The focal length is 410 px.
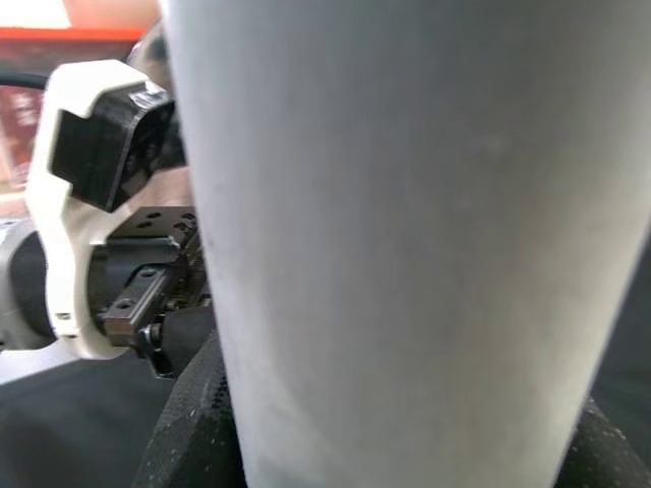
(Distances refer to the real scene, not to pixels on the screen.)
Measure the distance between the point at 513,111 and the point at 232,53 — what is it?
0.03 meters

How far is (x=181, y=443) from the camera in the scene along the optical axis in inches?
2.40

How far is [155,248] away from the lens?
163 mm

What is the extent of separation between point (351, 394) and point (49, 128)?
0.14m

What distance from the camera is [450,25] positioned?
1.51 inches

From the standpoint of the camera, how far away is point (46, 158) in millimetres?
139

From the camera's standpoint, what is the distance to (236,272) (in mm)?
56

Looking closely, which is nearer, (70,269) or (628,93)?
(628,93)

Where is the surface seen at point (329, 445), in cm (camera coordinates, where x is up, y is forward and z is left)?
(-3.0, 6.0, 0.0)

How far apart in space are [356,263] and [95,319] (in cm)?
15.0

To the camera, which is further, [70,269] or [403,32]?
[70,269]

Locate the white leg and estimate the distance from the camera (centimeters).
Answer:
(408, 245), 4.7 centimeters

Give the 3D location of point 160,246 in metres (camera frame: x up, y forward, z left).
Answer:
(-0.003, 0.164, 0.066)

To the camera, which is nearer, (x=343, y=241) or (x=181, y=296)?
(x=343, y=241)

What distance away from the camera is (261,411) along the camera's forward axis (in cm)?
6.2

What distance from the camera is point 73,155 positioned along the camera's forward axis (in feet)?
0.46

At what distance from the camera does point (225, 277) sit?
5.9 centimetres
